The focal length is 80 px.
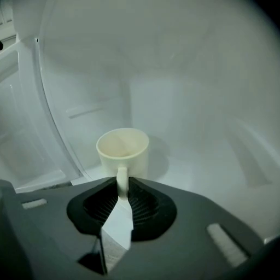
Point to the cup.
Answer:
(122, 150)

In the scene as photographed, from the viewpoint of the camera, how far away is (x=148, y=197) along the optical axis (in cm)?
7.0

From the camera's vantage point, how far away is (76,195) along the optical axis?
0.167ft

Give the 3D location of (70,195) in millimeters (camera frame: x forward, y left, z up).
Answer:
(48, 58, -50)

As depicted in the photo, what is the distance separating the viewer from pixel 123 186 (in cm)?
9.9

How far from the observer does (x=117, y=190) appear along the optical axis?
0.319 feet

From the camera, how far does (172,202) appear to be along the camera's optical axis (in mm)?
58

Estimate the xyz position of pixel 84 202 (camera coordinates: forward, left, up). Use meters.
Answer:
(0.047, 0.042, -0.050)

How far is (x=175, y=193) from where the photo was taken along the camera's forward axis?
2.82 inches

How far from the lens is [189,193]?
6.8 centimetres

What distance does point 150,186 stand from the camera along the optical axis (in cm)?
8.4
